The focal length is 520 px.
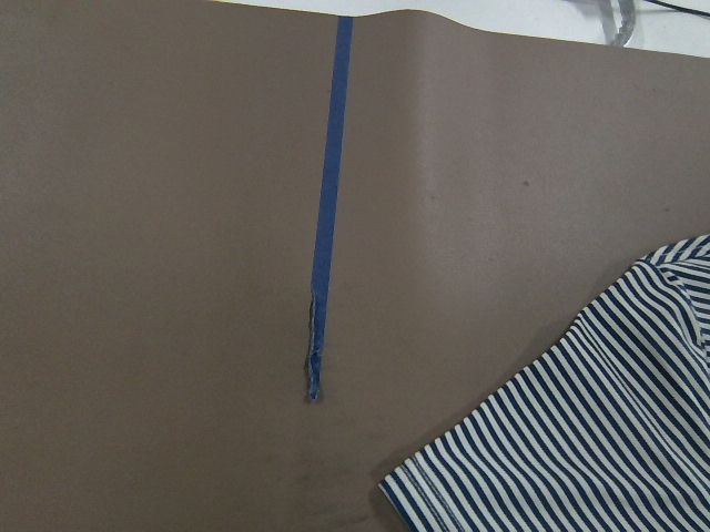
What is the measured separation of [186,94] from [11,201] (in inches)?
3.67

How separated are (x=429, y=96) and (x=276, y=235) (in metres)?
0.11

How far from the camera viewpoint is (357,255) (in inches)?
9.03

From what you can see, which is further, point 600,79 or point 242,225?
point 600,79

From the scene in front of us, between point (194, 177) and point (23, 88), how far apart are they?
10.1cm

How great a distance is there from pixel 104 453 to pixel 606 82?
0.29 m

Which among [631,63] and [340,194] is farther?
[631,63]

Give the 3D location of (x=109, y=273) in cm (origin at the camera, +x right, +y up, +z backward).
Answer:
(-10.4, -0.2, -21.8)

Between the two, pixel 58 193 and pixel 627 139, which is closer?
pixel 58 193

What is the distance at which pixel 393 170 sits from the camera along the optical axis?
0.24m

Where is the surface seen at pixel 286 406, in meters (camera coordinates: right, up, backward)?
(-0.027, -0.054, -0.204)

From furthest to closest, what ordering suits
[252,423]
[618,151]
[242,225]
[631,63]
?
[631,63] → [618,151] → [242,225] → [252,423]

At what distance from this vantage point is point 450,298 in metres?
0.23

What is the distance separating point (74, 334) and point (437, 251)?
15.6 cm

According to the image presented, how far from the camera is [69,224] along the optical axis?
0.23 meters

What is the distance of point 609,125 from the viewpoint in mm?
259

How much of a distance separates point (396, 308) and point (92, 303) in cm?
12.7

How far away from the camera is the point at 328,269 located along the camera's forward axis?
226 millimetres

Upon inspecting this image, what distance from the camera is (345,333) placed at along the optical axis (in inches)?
8.56

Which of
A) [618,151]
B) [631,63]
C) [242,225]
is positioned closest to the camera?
[242,225]

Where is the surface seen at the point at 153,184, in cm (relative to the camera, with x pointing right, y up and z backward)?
(-9.2, 3.9, -23.5)

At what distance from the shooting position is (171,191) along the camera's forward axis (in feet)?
0.77

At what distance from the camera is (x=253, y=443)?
0.20m
